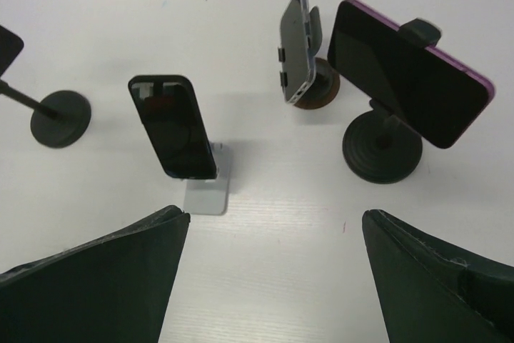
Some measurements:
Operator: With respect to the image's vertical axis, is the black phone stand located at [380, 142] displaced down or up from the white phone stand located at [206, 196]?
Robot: up
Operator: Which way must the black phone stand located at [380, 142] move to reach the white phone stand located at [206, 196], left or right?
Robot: left
